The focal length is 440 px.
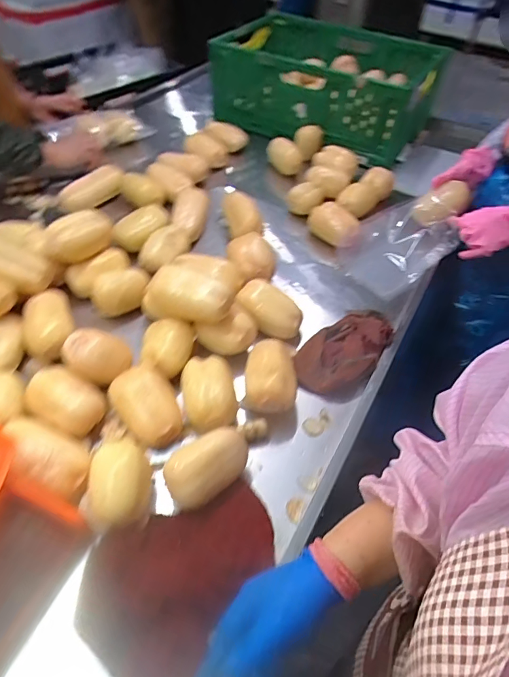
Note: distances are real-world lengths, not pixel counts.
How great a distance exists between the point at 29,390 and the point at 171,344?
0.695 feet

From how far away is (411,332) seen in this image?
1.09 m

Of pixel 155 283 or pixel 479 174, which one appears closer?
pixel 155 283

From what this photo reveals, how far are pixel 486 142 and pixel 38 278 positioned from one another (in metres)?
1.01

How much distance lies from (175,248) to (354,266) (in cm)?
37.4

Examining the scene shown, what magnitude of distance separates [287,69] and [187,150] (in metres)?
0.33

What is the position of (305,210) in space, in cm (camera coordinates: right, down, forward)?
(12.0, -30.3, 104.5)

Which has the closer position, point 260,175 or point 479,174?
point 479,174

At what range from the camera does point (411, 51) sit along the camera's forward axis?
1.23m

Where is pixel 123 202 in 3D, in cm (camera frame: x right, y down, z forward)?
(-30.2, -31.6, 102.4)

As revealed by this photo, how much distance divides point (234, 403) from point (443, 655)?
44.0cm

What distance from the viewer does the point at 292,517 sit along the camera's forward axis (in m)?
0.59

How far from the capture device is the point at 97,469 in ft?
1.76

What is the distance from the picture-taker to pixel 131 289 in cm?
79.0

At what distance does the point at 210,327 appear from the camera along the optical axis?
72.8 cm

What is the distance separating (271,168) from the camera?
1161 mm

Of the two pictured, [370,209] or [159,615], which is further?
[370,209]

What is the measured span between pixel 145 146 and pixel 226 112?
26.5 centimetres

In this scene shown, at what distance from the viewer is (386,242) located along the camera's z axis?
975 millimetres

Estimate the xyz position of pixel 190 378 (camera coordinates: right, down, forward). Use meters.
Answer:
(-0.097, 0.060, 0.666)

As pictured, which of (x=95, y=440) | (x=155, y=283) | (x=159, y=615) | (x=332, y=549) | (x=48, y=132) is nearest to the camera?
(x=332, y=549)

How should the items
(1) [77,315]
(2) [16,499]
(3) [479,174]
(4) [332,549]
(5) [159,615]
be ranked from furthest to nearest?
(3) [479,174], (1) [77,315], (2) [16,499], (5) [159,615], (4) [332,549]

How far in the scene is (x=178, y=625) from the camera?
0.45m
